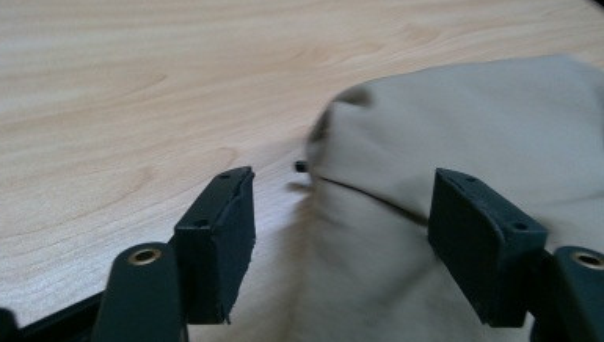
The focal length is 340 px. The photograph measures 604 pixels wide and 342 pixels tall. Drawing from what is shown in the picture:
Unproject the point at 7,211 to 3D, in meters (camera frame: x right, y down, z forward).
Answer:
(-0.121, 0.017, 0.141)

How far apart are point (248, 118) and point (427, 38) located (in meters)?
0.185

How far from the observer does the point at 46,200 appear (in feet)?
0.483

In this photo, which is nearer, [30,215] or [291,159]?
[30,215]

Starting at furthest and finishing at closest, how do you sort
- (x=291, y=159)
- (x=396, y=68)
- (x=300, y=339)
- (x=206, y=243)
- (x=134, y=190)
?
(x=396, y=68)
(x=291, y=159)
(x=134, y=190)
(x=300, y=339)
(x=206, y=243)

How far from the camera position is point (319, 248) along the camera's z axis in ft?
0.515

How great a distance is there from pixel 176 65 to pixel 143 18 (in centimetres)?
4.9

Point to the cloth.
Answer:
[462, 134]

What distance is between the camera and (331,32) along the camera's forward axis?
26.3 cm

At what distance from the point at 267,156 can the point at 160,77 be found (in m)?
0.080

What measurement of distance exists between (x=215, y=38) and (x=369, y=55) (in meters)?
0.112

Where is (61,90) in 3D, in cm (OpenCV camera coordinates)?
(-12.6, -4.2, 18.0)

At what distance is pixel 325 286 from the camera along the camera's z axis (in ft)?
0.466

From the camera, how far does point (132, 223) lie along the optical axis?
0.490ft

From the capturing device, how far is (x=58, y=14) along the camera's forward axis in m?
0.210

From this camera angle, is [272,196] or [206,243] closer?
[206,243]

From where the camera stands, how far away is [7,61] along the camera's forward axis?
0.182 m

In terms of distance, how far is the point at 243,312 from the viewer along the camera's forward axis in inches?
5.49
